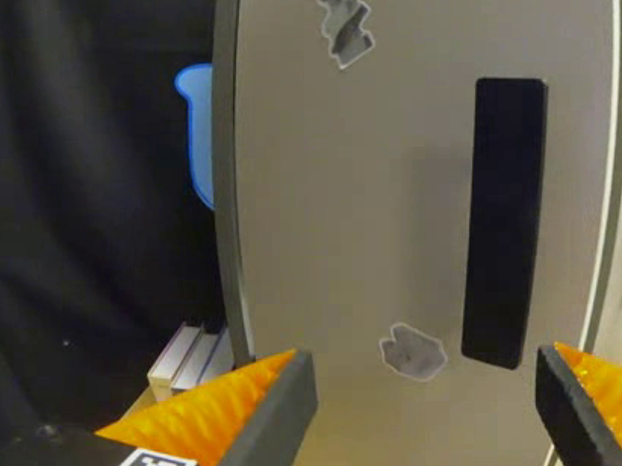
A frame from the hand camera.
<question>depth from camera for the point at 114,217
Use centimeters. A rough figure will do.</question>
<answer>Approx. 91 centimeters</answer>
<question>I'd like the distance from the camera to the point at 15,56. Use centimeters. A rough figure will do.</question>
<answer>Approx. 78 centimeters</answer>
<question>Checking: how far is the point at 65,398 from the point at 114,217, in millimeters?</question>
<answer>Approx. 538 millimeters</answer>
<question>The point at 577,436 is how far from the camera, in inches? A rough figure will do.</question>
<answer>Approx. 4 inches</answer>
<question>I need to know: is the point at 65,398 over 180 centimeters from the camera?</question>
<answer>No</answer>
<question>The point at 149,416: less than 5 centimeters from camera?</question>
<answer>No</answer>
